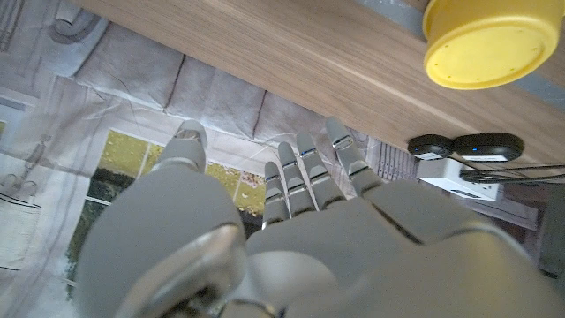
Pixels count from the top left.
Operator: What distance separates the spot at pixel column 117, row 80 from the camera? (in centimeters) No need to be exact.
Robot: Roughly 40 cm from the viewpoint.
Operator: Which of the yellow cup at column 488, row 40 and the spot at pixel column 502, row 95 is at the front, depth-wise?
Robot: Going with the yellow cup at column 488, row 40.
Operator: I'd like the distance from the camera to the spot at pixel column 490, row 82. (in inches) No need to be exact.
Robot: The spot at pixel column 490, row 82 sits about 6 in away.
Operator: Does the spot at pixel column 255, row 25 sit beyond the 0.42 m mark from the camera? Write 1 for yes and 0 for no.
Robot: 0
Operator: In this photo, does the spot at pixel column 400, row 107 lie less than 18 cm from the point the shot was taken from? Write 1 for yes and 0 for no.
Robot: 0
